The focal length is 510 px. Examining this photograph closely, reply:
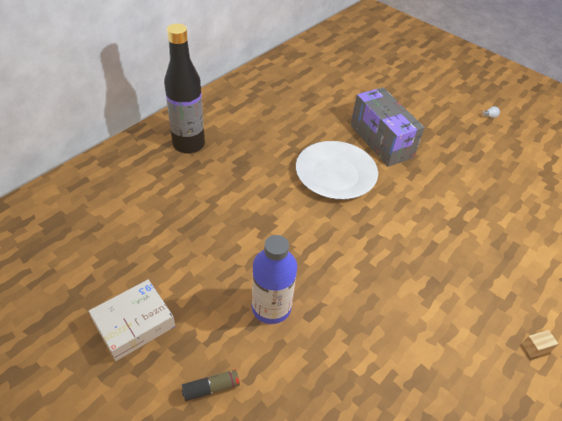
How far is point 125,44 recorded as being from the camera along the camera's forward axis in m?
0.899

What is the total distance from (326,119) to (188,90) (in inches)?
12.09

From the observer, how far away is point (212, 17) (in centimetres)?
102.5

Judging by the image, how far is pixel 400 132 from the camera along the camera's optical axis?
888mm

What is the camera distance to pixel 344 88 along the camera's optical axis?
1.094 m

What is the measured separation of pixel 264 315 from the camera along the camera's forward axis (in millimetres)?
699

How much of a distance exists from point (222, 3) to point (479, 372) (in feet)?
2.681

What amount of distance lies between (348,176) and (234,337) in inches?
14.44

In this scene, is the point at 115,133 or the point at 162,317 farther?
the point at 115,133

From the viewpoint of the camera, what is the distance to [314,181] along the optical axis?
0.892 meters

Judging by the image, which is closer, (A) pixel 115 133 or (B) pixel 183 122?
(B) pixel 183 122

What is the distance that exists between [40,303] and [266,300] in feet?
1.055

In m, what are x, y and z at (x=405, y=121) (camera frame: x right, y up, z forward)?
(0.222, 0.159, 0.910)

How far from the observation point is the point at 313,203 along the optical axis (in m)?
0.868

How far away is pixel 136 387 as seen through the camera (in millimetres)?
645

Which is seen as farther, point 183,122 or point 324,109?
point 324,109

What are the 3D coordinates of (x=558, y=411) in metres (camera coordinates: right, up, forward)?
(0.358, -0.260, 0.656)
